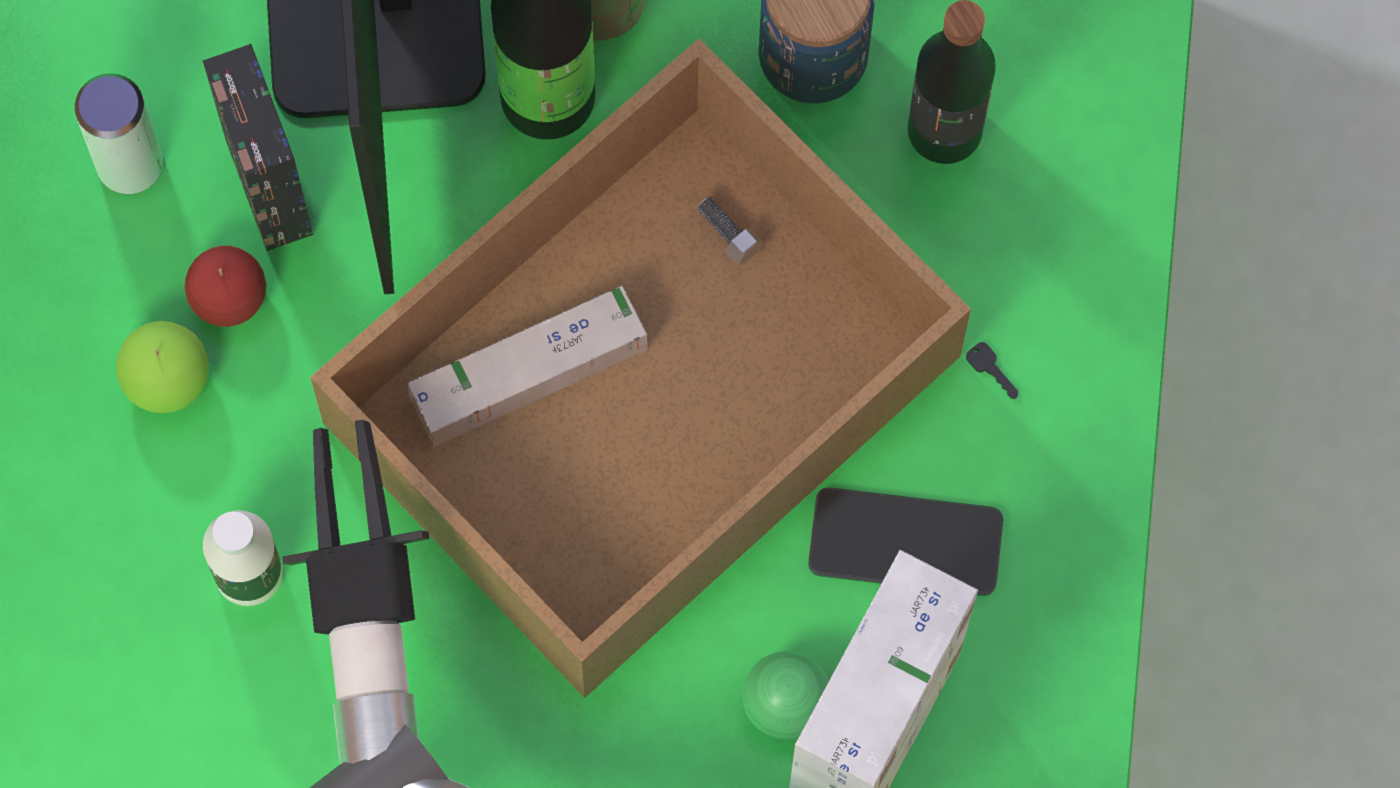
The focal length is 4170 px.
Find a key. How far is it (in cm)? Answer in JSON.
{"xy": [989, 366], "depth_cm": 325.9}
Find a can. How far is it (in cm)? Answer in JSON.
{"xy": [119, 133], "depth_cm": 317.4}
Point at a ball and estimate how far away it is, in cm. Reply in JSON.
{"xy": [783, 693], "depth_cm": 311.7}
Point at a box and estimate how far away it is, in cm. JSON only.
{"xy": [885, 680], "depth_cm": 297.8}
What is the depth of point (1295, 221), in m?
3.991
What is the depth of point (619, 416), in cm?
324.5
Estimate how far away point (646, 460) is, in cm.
323.5
